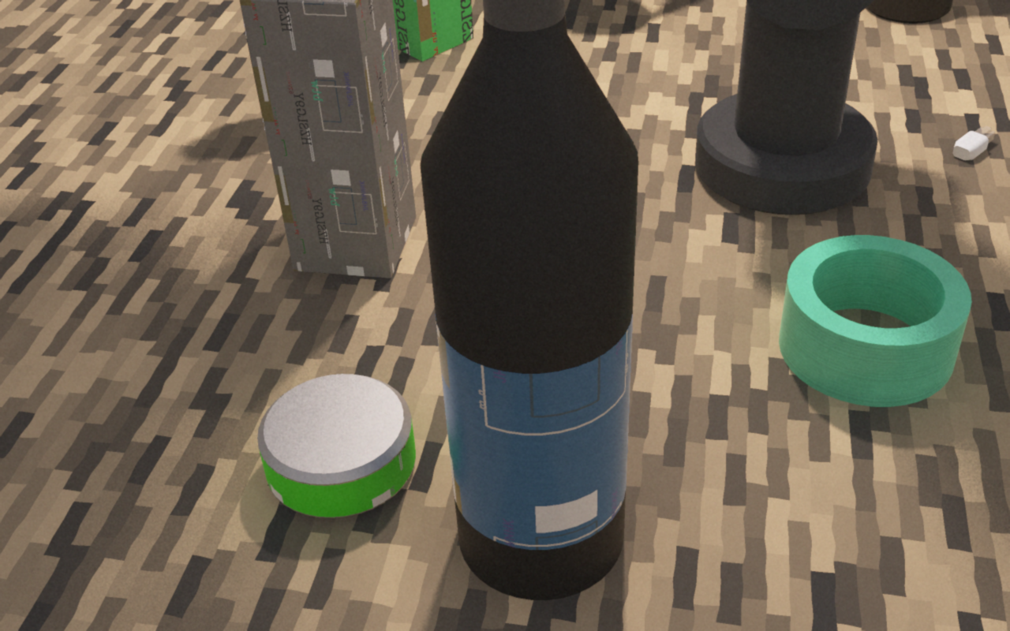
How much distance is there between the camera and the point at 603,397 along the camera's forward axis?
0.504 m

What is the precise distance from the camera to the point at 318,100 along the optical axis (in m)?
0.706

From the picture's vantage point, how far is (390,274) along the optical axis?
785 millimetres

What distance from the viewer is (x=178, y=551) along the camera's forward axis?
613mm

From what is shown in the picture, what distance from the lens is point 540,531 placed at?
0.545 metres

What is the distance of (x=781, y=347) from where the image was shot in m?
0.711

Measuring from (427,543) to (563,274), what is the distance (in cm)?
22.1

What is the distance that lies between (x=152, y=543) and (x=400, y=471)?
0.451ft

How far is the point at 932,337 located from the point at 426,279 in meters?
0.327

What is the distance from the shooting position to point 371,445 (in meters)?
0.619

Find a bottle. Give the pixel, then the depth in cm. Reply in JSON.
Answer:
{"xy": [533, 304], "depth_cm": 45.6}

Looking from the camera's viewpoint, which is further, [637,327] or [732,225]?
[732,225]

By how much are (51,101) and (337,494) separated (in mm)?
571

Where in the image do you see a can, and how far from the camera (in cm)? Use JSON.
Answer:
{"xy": [337, 446], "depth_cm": 61.9}

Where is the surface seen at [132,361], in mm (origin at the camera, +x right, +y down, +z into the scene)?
(-237, 29, 733)

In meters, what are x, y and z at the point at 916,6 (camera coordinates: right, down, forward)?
(0.369, -0.277, 1.034)

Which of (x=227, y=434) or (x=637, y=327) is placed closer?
(x=227, y=434)

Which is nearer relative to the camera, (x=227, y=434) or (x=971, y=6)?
(x=227, y=434)

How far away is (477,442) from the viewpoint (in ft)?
1.704
